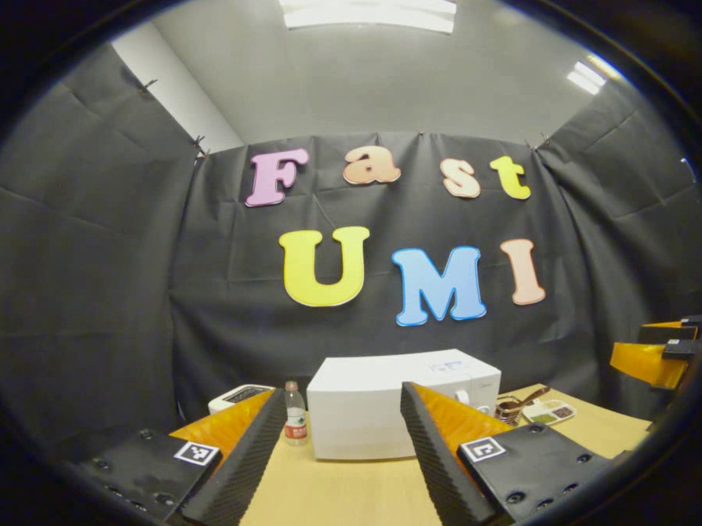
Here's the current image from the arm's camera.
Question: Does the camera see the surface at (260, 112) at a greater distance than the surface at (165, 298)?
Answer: yes

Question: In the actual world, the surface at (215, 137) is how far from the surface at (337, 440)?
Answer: 111.0 inches

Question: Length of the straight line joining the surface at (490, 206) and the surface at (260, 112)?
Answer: 98.8 inches

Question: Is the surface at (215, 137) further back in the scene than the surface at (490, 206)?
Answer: yes

